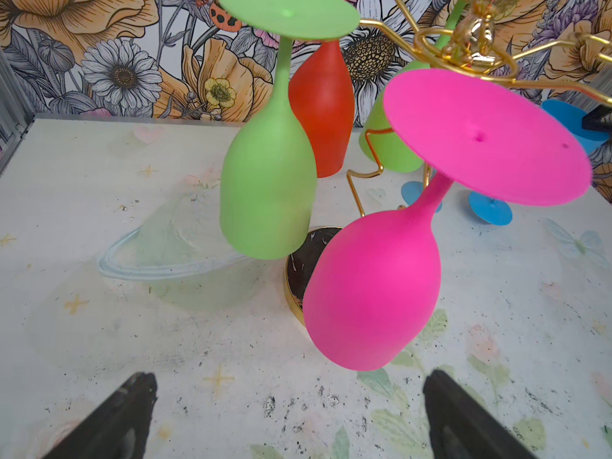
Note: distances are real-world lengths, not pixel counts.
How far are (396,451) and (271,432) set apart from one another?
0.424 ft

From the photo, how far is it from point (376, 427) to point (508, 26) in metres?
0.68

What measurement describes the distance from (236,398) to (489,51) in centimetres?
35.0

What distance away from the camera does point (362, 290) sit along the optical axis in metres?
0.17

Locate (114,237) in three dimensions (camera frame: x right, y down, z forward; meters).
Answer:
(-0.259, 0.009, 0.399)

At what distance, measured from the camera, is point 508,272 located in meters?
0.50

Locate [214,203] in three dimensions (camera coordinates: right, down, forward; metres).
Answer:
(-0.143, -0.039, 0.464)

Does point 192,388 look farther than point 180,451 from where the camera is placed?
Yes

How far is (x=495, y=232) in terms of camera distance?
1.785 feet

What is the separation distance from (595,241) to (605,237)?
0.03 meters

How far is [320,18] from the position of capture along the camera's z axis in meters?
0.15

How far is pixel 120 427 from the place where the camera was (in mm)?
73

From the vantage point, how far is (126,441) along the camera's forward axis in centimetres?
7.8

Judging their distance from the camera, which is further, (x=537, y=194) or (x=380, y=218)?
(x=380, y=218)

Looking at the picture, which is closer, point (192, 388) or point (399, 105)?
point (399, 105)

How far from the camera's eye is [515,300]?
1.528ft

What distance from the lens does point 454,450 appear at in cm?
8.9
